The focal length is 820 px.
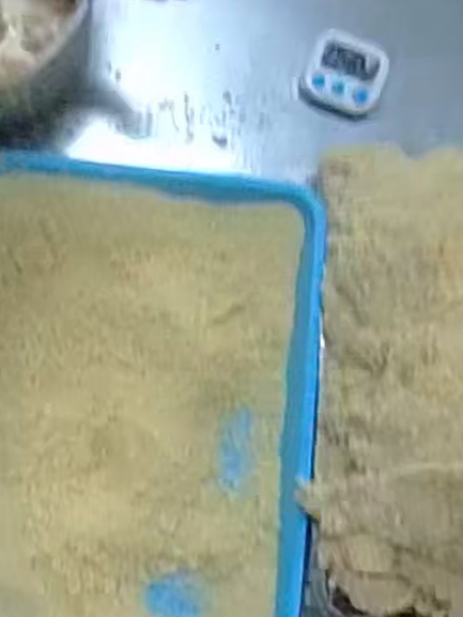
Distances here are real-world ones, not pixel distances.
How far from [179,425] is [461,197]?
0.273m

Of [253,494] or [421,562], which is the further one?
[253,494]

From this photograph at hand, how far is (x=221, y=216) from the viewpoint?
67.2cm

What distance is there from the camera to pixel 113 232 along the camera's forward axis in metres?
0.655

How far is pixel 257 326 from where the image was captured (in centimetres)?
67.8

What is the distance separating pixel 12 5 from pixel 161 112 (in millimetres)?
153

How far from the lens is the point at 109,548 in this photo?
0.632m

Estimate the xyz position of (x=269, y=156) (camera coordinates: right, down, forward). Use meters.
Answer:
(0.031, -0.130, 0.712)

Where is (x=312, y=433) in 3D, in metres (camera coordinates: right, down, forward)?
(0.061, 0.098, 0.650)

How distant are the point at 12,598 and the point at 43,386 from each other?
0.161 meters

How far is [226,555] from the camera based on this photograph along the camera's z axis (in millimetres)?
656

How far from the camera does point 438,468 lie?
581 mm

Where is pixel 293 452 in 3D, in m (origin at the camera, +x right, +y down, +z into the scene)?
(0.047, 0.115, 0.662)

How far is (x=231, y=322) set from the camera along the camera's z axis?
0.665m

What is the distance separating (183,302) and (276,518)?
7.37 inches

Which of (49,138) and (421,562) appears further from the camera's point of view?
(49,138)

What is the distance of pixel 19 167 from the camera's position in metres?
0.644

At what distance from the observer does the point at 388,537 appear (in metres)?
0.602

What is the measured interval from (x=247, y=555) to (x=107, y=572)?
112 mm

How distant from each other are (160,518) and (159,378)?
11.1 centimetres
